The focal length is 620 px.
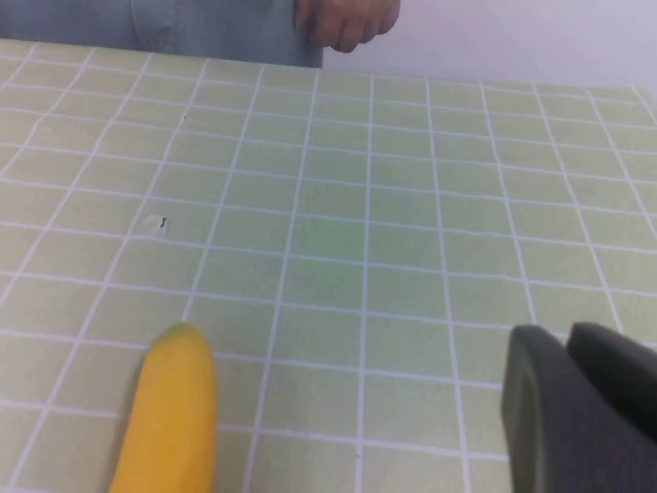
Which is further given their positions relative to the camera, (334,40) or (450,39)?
(450,39)

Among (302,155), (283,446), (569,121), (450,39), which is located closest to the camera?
(283,446)

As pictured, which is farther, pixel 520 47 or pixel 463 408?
pixel 520 47

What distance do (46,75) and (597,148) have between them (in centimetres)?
43.1

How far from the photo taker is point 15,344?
11.26 inches

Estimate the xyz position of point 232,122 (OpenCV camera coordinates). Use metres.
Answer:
(-0.064, -0.096, 0.455)

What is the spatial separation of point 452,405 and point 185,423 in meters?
0.129

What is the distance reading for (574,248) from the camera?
399 mm

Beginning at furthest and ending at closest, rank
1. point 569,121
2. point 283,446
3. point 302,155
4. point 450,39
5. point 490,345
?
point 450,39, point 569,121, point 302,155, point 490,345, point 283,446

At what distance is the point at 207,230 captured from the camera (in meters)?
0.364

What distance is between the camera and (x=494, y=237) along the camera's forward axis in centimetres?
39.6

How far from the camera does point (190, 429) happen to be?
237 mm

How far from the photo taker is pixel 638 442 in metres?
0.075

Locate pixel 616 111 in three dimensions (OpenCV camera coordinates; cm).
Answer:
(26.2, -12.6, 55.1)

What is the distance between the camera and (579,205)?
434mm

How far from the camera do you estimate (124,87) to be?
470 millimetres

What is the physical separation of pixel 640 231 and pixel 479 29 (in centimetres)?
31.7

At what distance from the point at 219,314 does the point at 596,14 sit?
1.740 feet

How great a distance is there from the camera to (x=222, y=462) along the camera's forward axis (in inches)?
10.24

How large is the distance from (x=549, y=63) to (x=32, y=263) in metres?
0.561

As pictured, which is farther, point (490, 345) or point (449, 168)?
point (449, 168)

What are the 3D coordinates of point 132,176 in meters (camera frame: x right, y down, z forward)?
(-0.118, -0.049, 0.391)

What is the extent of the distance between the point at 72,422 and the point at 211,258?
4.63 inches
